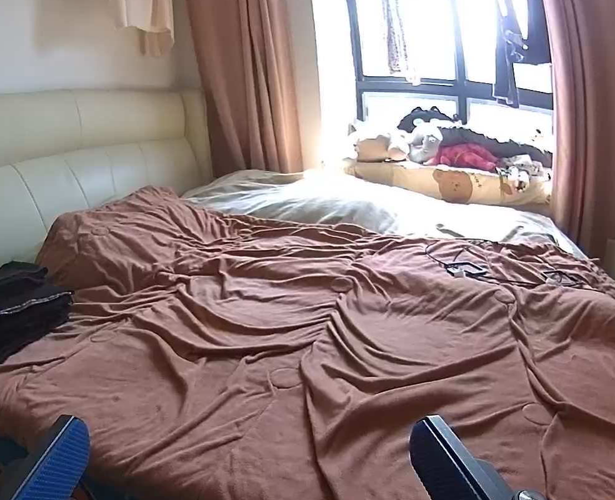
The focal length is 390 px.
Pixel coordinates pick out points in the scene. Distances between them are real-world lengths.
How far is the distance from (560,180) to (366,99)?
1484mm

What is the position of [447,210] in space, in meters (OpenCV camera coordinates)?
(0.568, -0.170, 1.504)

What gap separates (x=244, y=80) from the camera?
184.3 cm

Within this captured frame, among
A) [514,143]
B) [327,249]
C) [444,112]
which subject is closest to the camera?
[327,249]

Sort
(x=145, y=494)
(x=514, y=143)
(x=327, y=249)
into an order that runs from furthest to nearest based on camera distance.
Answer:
(x=514, y=143) > (x=327, y=249) > (x=145, y=494)

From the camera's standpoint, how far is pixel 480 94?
2.313 meters

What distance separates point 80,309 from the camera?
2.561 feet

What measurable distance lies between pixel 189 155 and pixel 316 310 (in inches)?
56.58

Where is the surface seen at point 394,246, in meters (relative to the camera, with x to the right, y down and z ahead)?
(0.252, -0.014, 1.120)

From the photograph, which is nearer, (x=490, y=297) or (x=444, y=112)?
(x=490, y=297)

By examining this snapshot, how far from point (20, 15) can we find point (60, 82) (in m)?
0.368

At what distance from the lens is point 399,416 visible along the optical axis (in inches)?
17.69

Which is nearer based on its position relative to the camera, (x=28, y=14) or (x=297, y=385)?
(x=297, y=385)

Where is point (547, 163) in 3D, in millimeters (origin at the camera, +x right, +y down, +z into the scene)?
(1234, -483, 1687)

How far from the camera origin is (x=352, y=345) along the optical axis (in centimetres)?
63.1

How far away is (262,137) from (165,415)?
5.444ft

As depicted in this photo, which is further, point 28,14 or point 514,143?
point 514,143

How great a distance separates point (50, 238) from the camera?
0.913 metres

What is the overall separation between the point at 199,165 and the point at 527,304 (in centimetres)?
171.8

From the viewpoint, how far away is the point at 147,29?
1.480 metres

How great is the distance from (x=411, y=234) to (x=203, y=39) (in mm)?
1502

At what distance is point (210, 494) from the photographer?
1.104 feet

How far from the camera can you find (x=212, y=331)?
69.2 centimetres
